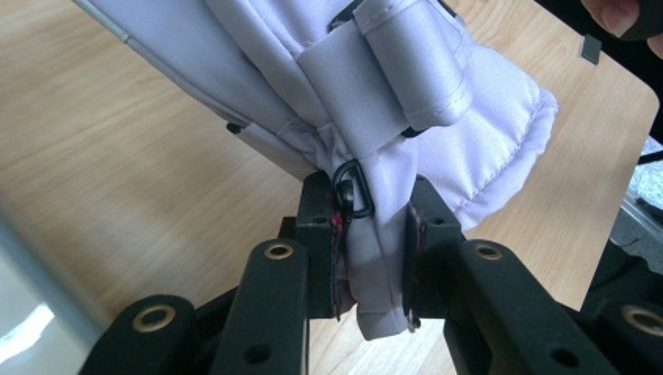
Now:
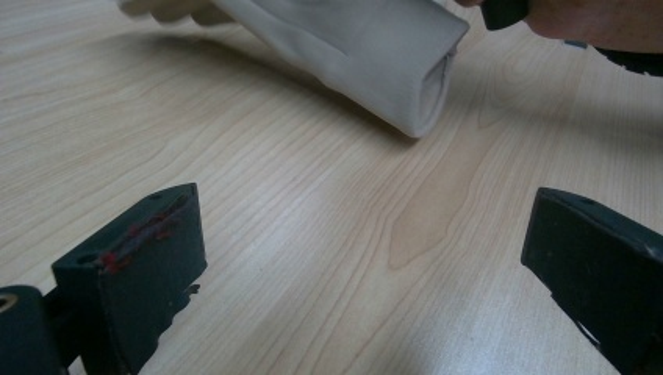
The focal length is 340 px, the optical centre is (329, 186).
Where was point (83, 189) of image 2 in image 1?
[219, 174]
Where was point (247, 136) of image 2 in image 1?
hidden
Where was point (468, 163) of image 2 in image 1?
hidden
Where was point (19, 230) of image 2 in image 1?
[189, 202]
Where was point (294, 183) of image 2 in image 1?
hidden
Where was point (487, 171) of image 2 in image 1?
hidden
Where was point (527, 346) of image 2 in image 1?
hidden
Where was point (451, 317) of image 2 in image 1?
hidden
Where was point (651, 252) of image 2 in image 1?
on the gripper
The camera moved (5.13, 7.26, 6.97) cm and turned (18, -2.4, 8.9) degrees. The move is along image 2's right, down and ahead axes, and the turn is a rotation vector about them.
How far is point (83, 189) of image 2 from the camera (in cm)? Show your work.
Match in image 1: (219, 174)
Lens distortion: small
Without the rotation = (219, 174) rotated by (-18, 2.4, -8.9) degrees = (238, 299)
Shift in x = 238 - 83 = 155 px
Pixels from centre = 238 - 329 = -91 px
Depth = (focal length × move right - pixels from centre × move ahead) / shift = (340 × 5.13 - (-91) × 6.97) / 155 = (1744.2 - (-634.27)) / 155 = 2378.47 / 155 = 15.3 cm
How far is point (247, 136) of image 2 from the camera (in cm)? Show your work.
Match in image 1: hidden, so can't triangulate
Depth ≈ 18.9 cm
